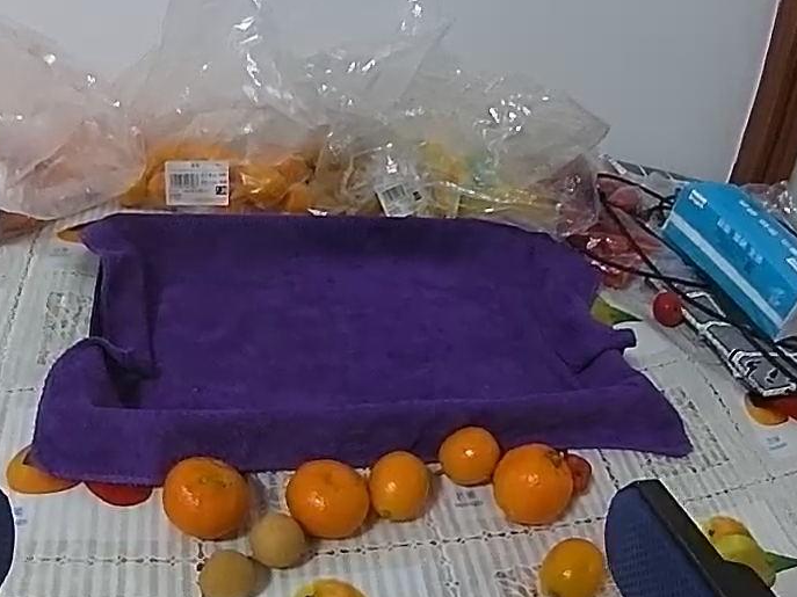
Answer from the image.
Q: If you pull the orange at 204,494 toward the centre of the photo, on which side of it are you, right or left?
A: Right
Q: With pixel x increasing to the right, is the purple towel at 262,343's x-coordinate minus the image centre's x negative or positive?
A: Negative
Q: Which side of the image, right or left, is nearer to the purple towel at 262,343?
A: Left
